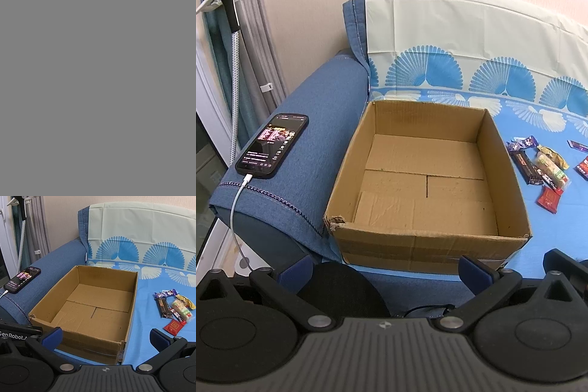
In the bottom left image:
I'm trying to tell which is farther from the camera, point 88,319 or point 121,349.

point 88,319

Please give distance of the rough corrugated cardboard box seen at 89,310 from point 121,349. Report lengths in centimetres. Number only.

23.9

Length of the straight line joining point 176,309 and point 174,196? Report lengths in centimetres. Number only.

76.0

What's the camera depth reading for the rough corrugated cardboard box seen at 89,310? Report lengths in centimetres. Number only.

50.1

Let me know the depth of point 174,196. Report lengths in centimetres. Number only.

60.2

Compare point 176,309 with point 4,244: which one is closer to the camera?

point 176,309

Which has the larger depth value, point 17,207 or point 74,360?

point 17,207

